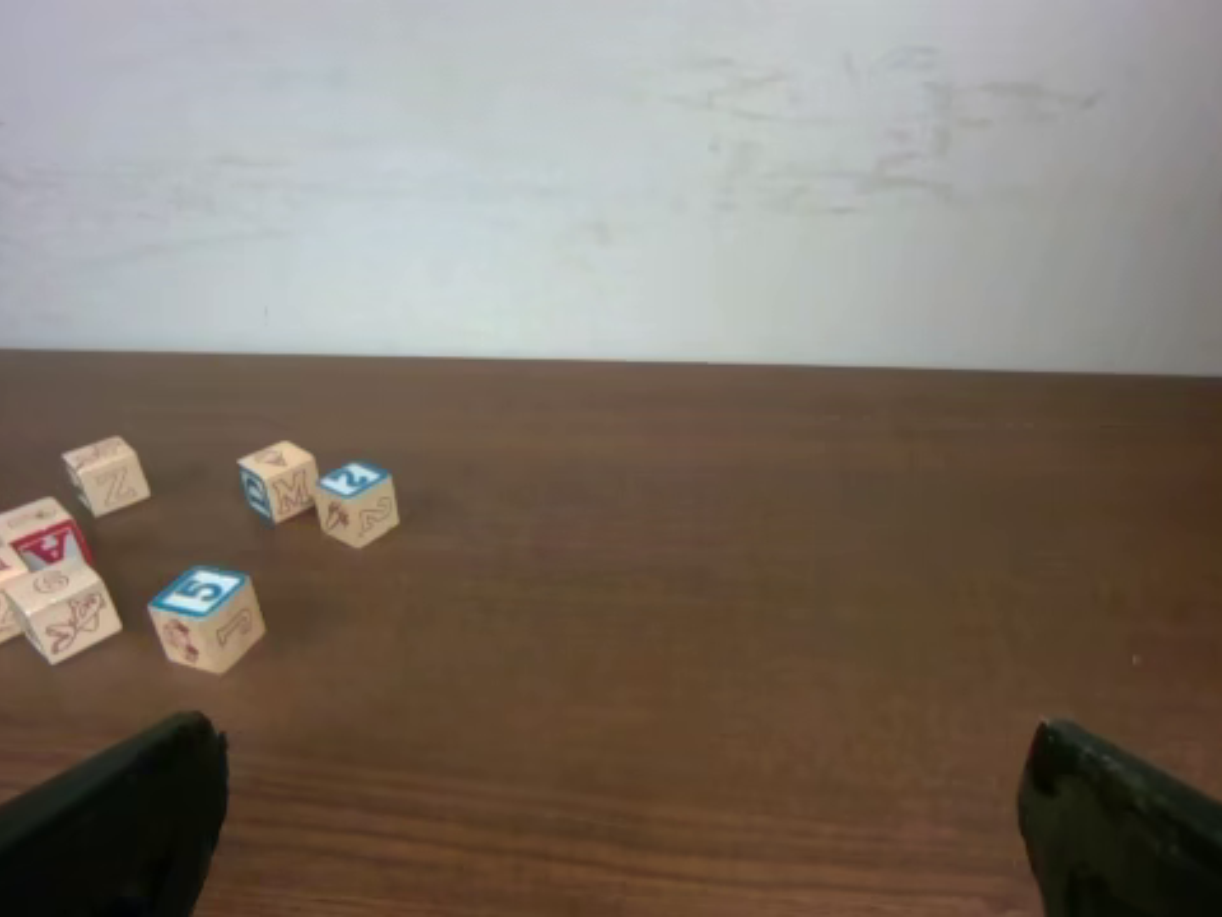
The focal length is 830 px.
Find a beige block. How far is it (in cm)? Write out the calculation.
Pixel: (103, 467)
Opposite edges: (95, 445), (118, 507)
Size in pixels = √((118 - 95)² + (507 - 445)²) = 66 px
Physical size ≈ 3.6 cm
Depth = focal length · physical size / size in pixels = 830 · 3.6 / 66 = 45.3 cm
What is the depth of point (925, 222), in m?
0.57
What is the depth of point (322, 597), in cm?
39.2
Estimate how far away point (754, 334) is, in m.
0.62
